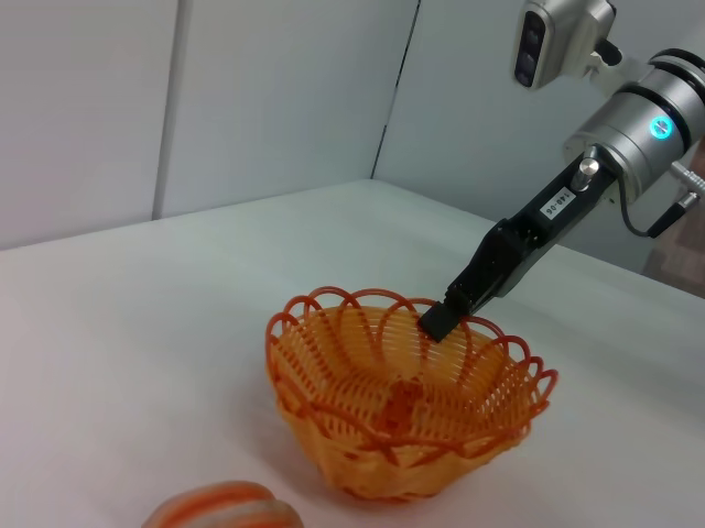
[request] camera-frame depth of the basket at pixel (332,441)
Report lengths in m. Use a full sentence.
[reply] The basket at pixel (332,441) sits 0.274 m from the camera.
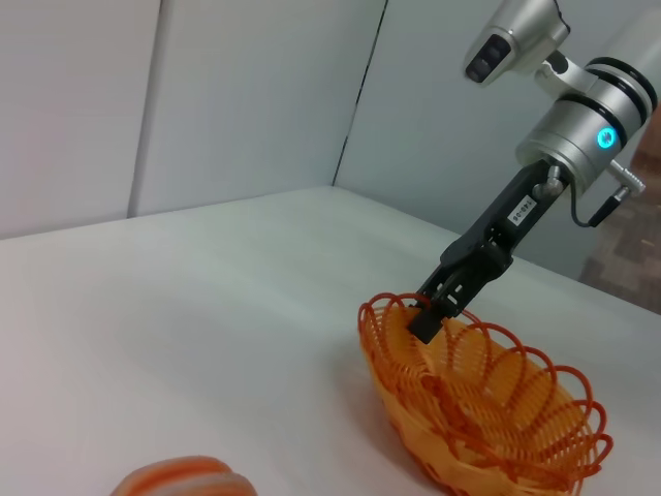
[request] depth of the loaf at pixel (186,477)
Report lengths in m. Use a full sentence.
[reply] The loaf at pixel (186,477) sits 0.233 m from the camera.
